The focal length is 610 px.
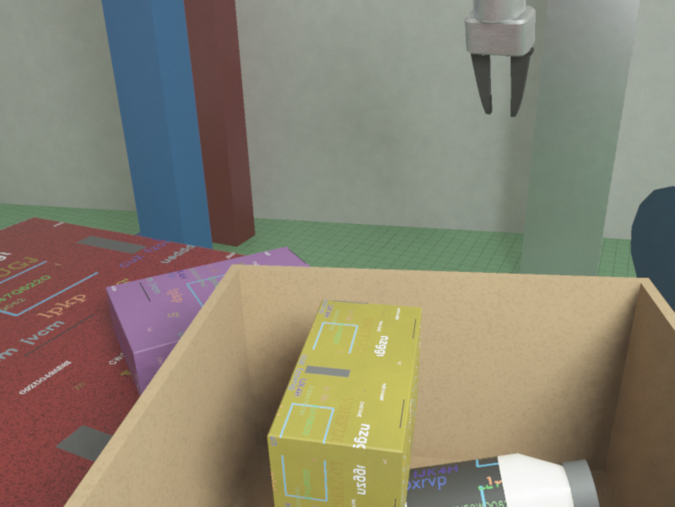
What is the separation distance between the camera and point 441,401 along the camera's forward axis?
0.481 metres

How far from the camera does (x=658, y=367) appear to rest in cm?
38.4

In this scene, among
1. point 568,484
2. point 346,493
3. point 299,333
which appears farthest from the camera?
point 299,333

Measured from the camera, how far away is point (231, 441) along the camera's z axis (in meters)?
0.452

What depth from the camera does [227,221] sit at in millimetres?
2639

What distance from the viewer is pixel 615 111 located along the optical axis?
1.861m

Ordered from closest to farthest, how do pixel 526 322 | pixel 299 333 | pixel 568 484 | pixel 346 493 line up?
pixel 346 493 → pixel 568 484 → pixel 526 322 → pixel 299 333

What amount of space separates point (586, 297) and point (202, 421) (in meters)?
0.275

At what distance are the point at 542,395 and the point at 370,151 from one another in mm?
2342

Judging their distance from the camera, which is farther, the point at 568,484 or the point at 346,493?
the point at 568,484

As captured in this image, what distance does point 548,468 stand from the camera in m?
0.349

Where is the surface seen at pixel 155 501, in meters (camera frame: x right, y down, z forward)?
(-0.096, 0.131, 0.321)

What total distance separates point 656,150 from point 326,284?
2440 millimetres

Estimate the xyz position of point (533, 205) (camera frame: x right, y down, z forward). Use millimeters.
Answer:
(668, -162, 2077)

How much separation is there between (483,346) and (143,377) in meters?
0.318

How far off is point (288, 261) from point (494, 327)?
13.41 inches

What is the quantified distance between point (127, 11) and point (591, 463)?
127.6cm

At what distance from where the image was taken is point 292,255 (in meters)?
0.753

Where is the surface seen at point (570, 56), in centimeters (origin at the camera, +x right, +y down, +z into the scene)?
(71.0, -60.0, 185.6)

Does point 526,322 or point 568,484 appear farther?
point 526,322

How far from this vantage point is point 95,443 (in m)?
0.536

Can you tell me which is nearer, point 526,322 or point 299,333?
point 526,322

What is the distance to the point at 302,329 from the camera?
471 millimetres
